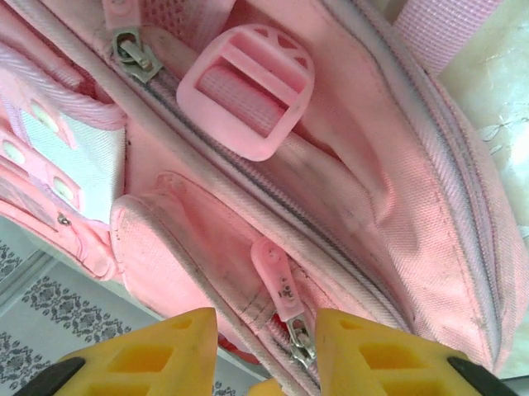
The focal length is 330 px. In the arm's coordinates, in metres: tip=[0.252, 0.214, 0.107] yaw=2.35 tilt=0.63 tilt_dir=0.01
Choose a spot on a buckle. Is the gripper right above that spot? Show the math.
Buckle: at (245, 91)
Where the gripper would land: (328, 198)
Error right in the picture ≈ -0.031 m
Error up in the picture ≈ 0.039 m
Picture right, in the arm's axes = (cos(yaw), sin(yaw)) = (cos(2.35), sin(2.35)) = (-0.703, 0.711)
Picture up, in the arm's axes = (-sin(yaw), cos(yaw)) = (-0.711, -0.703)
Move = error right × picture right + error up × picture up = -0.031 × (-0.703, 0.711) + 0.039 × (-0.711, -0.703) = (-0.006, -0.049) m
Goal = tip + move = (0.252, 0.214) + (-0.006, -0.049) = (0.246, 0.165) m
Distance to move = √((-0.006)² + (-0.049)²) = 0.049 m
Lined up (within 0.02 m)? 0.049 ≥ 0.02, so no
